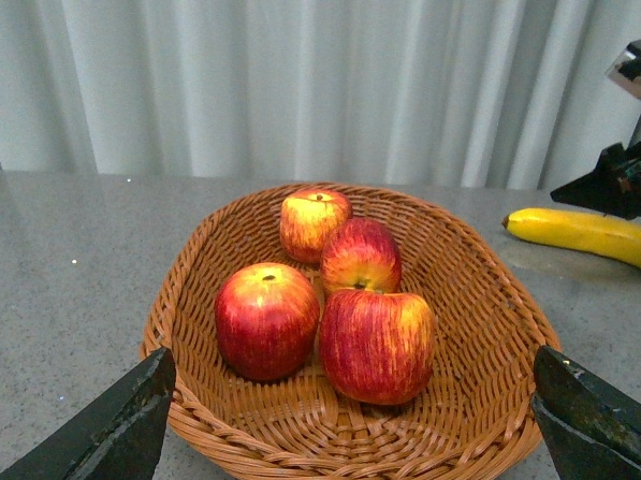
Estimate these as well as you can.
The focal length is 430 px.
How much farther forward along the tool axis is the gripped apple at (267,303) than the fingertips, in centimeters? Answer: ~13.3 centimeters
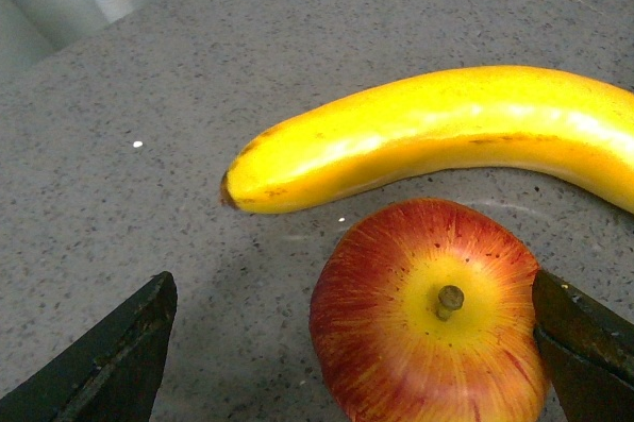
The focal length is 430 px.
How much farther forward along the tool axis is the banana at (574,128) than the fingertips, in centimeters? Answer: ~7.1 centimeters
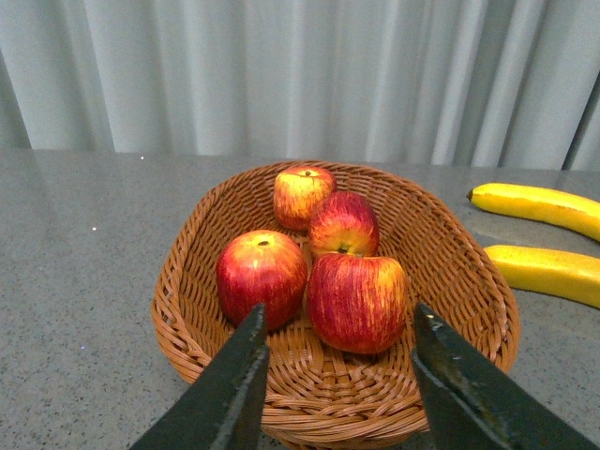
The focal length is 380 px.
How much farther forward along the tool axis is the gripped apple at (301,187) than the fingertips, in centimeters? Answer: ~27.0 centimeters
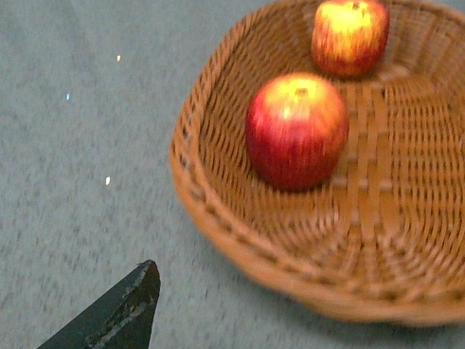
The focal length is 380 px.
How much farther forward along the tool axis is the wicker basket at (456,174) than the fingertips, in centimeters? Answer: ~16.7 centimeters
